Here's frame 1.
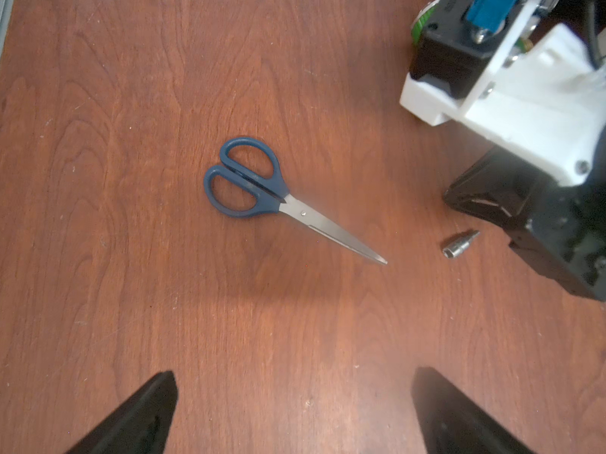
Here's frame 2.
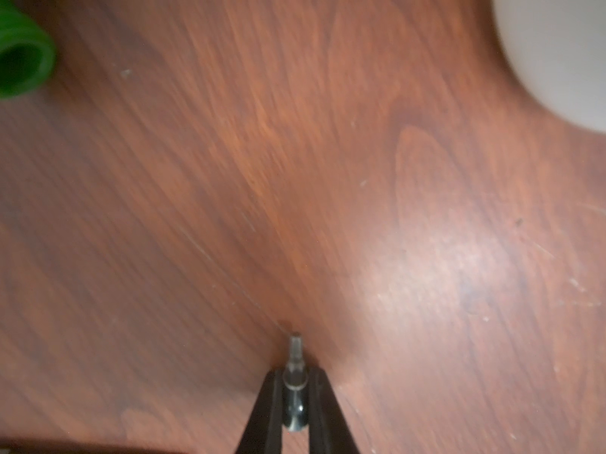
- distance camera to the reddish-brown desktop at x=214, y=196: 7.8 cm
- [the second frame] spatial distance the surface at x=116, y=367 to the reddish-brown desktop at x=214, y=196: 7.4 cm
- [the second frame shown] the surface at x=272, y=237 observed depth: 8.2 cm
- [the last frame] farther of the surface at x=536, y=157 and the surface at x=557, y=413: the surface at x=557, y=413
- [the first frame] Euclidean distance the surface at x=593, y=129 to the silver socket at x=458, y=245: 10.7 cm
